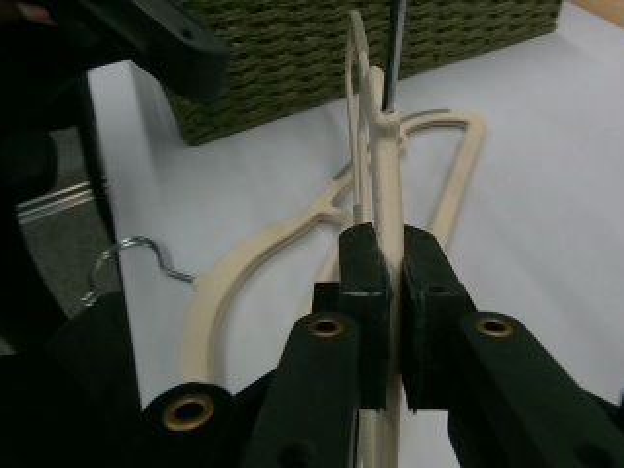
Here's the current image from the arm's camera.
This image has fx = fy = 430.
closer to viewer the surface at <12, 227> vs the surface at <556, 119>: The surface at <556, 119>.
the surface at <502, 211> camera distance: 27 centimetres.
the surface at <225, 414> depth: 6 centimetres.
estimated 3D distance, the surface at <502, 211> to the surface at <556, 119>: 11 centimetres.
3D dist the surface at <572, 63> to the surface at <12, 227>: 53 centimetres.
